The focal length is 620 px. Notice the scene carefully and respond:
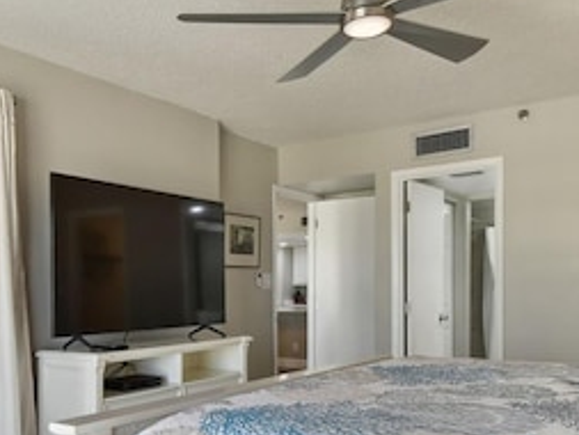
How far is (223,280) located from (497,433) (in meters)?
2.96

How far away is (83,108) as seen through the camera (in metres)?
3.58

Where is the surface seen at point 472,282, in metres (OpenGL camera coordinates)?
(1.90, -0.72, -6.73)

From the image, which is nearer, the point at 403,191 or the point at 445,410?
the point at 445,410

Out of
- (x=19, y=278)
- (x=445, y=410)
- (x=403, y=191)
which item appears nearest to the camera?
(x=445, y=410)

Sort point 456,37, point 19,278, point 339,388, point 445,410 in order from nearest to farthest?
point 445,410 → point 339,388 → point 456,37 → point 19,278

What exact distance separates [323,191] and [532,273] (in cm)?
220

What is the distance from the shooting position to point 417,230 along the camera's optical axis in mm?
5081

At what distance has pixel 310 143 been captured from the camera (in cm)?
535

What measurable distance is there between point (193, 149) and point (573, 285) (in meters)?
2.69

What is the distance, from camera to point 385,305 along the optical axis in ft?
16.3

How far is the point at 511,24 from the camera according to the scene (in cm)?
317

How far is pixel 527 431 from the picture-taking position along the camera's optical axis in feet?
4.71

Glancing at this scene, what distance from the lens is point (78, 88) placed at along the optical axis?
11.7 feet

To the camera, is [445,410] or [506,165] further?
[506,165]

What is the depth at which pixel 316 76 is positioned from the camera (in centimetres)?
379

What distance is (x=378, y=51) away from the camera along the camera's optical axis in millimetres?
3444

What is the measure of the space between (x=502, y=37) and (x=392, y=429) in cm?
249

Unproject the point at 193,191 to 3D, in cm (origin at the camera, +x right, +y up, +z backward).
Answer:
(-69, 17, -437)

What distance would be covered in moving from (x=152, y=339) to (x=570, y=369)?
2.41 m

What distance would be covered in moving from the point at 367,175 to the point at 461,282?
1.72 m

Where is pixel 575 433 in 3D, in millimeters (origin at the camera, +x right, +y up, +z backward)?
(642, -496, -1430)

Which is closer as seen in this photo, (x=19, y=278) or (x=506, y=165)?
(x=19, y=278)
